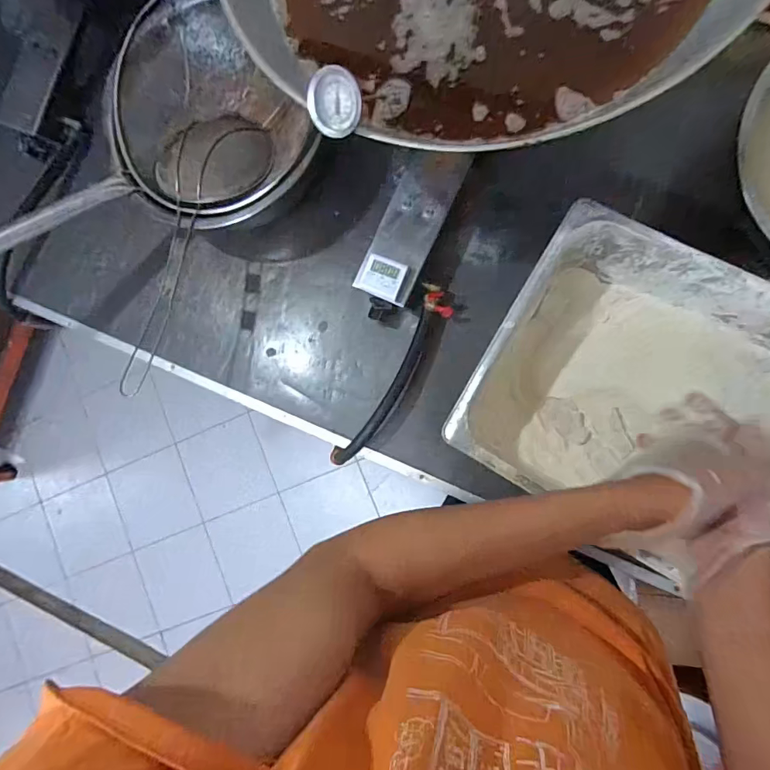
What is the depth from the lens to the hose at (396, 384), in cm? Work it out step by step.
Edges: (431, 313), (335, 465)
Real size across the line of sight ≈ 27.1 cm
Size in pixels = √((431 − 335)² + (465 − 313)²) = 180 px
Focal length ≈ 450 px
Depth = focal length × real size ÷ size in pixels = 450 × 27.1 ÷ 180 = 67.8 cm
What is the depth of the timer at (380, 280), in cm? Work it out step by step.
Edges: (353, 282), (404, 302)
Real size across the line of sight ≈ 7.7 cm
Size in pixels = √((404 − 353)² + (302 − 282)²) = 55 px
Depth = focal length × real size ÷ size in pixels = 450 × 7.7 ÷ 55 = 63.0 cm
